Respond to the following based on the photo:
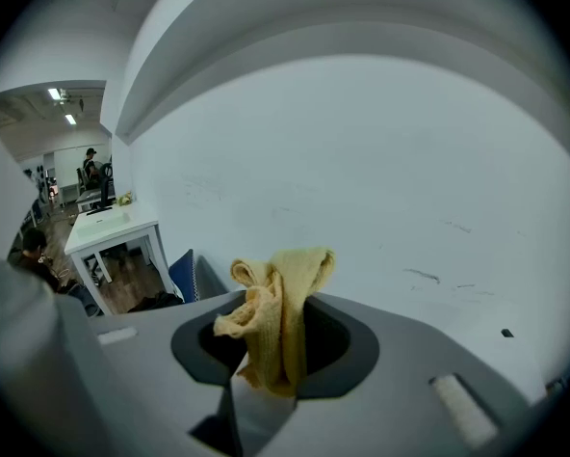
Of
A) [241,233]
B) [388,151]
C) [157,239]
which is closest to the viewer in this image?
[388,151]

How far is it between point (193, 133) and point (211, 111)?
0.112 meters

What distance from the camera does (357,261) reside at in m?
0.249

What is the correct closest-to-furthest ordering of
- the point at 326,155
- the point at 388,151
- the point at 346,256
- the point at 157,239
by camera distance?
the point at 388,151
the point at 326,155
the point at 346,256
the point at 157,239

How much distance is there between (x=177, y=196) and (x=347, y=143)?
0.628 meters

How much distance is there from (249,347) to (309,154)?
0.889 ft

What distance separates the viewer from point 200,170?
39.1cm

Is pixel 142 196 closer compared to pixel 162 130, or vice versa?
pixel 162 130

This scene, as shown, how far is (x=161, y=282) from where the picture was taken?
3.751ft

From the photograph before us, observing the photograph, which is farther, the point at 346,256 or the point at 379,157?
the point at 346,256

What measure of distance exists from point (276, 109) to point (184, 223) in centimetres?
54.6

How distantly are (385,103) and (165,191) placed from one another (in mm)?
855

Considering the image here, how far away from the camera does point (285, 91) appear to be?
218 mm

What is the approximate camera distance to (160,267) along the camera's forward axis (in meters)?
0.853

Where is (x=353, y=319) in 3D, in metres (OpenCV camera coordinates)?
(0.037, 0.049, 0.068)

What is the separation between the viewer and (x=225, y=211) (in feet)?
1.243

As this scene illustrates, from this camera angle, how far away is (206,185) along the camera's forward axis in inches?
15.54

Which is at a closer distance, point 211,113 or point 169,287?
point 211,113

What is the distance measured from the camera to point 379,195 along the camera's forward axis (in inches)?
8.06

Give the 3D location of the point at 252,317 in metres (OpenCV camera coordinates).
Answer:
(-0.019, 0.055, 0.081)

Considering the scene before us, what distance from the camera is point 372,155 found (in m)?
0.194

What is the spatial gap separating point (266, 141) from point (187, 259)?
464 millimetres

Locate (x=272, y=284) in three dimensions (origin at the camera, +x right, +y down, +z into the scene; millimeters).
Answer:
(-8, 38, 94)
